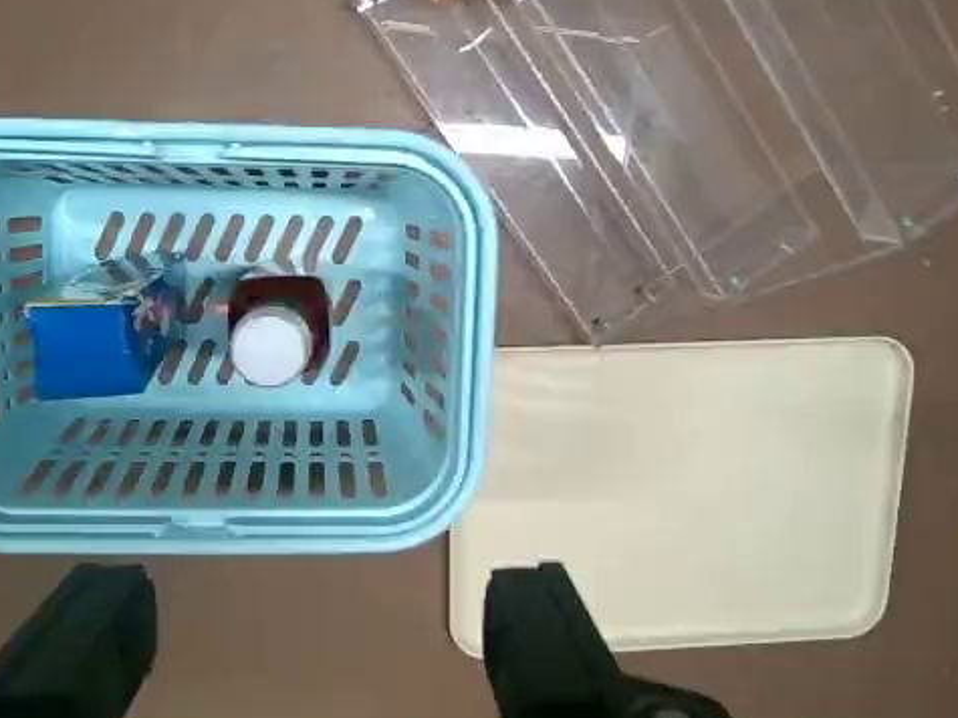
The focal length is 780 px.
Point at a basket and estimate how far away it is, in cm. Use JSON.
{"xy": [353, 458], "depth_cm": 52.1}
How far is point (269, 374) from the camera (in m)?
0.391
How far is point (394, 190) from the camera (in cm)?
54.7
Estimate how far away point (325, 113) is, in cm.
56.9
